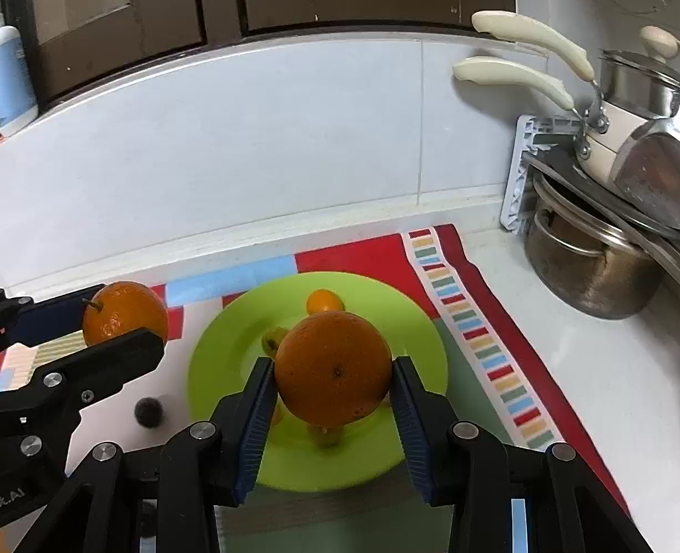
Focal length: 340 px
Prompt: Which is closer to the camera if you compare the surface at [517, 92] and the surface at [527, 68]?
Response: the surface at [527, 68]

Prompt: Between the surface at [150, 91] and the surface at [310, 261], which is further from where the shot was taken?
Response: the surface at [310, 261]

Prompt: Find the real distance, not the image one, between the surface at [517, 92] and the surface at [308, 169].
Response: 27.5 cm

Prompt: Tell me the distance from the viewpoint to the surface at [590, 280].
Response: 28.6 cm

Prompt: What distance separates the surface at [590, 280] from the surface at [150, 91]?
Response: 47.3 cm

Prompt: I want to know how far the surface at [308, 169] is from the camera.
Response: 34.8 cm

